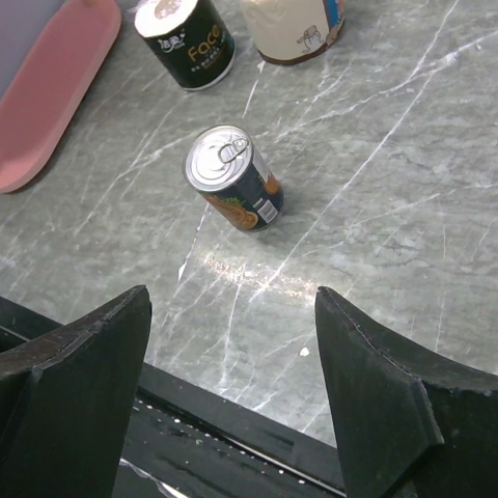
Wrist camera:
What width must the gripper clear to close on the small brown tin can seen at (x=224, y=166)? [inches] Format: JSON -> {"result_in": 2.6}
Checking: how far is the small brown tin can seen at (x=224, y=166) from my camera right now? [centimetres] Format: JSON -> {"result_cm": 38.7}
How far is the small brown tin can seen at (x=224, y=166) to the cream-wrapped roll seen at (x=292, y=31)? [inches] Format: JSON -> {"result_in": 8.6}
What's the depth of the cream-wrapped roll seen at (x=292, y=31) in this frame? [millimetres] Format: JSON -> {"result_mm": 483}
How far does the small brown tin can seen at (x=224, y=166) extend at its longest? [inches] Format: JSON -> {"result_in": 4.9}
